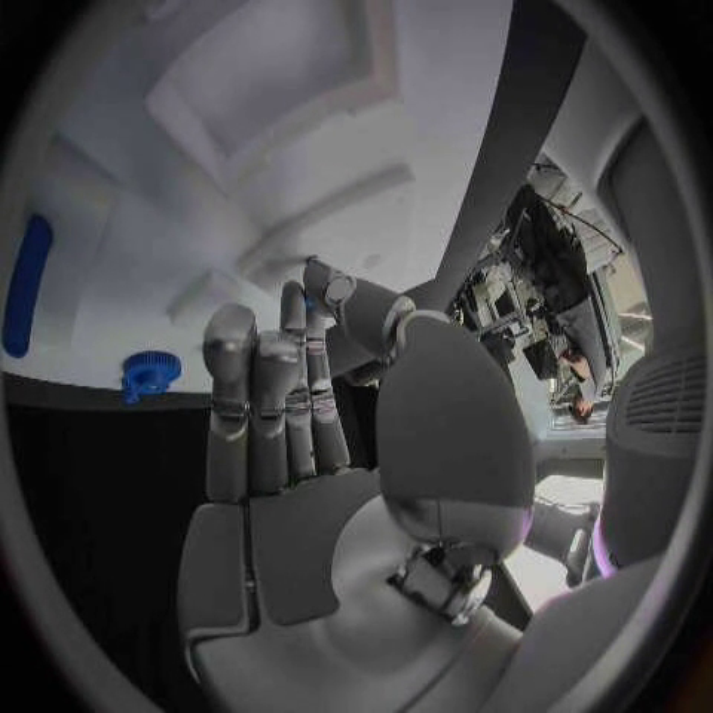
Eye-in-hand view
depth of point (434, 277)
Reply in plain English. Point (434, 277) sits about 24.2 cm away.
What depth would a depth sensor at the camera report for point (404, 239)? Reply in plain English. It's roughly 14.7 cm from the lens.
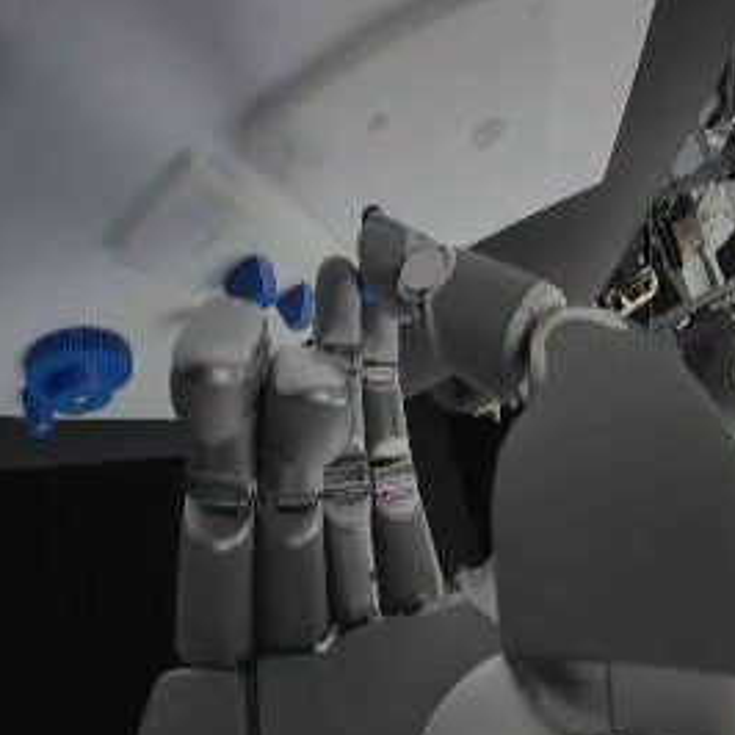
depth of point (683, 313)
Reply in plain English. Point (683, 313) sits about 93.4 cm away.
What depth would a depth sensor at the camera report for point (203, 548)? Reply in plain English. It's roughly 7.7 cm from the lens.
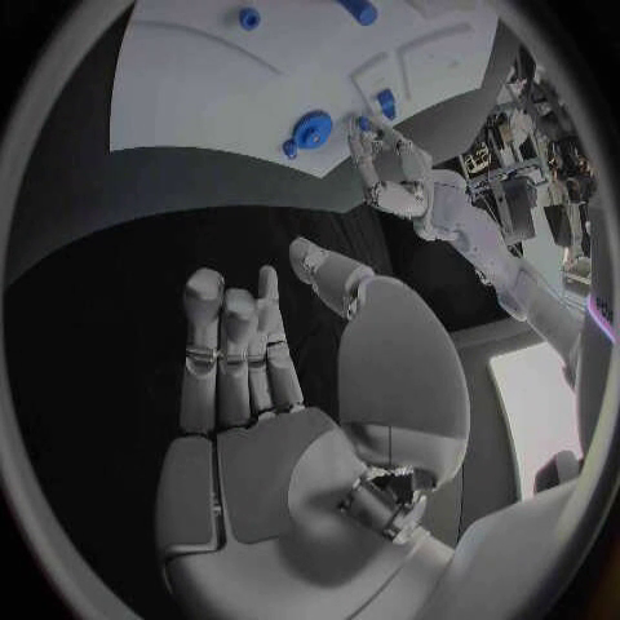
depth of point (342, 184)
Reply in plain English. Point (342, 184) sits about 46.5 cm away.
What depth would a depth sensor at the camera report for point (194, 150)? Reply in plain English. It's roughly 15.1 cm from the lens.
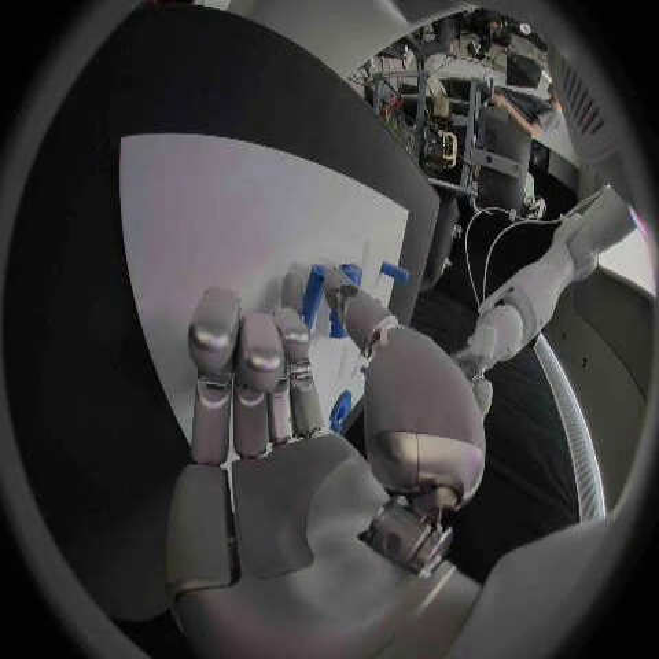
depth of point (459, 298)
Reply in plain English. Point (459, 298) sits about 277.9 cm away.
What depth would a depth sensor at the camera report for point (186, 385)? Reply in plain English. It's roughly 10.0 cm from the lens.
